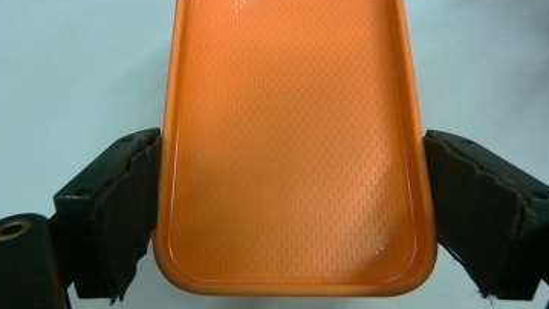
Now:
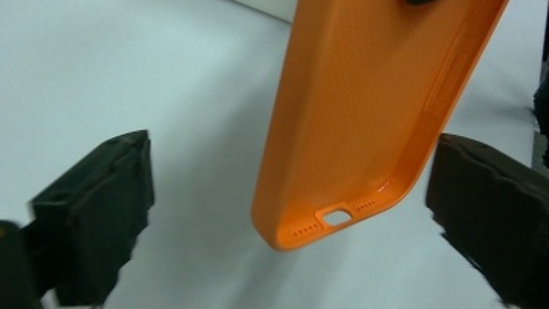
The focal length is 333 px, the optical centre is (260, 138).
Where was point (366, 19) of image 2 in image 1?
moved
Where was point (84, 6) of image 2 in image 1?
out of view
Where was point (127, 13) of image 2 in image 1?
out of view
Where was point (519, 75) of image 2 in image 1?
out of view
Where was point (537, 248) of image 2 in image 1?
on the gripper
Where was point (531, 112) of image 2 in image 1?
out of view
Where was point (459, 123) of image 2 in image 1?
out of view
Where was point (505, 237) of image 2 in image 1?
on the gripper
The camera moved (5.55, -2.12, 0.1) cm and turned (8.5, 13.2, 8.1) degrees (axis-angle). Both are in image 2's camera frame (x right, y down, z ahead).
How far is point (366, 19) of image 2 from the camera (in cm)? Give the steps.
In image 1: it moved, so can't triangulate
Estimated depth ~ 9.0 cm
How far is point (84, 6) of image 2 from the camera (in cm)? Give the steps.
In image 1: out of view, so can't triangulate
Estimated depth ~ 30.4 cm
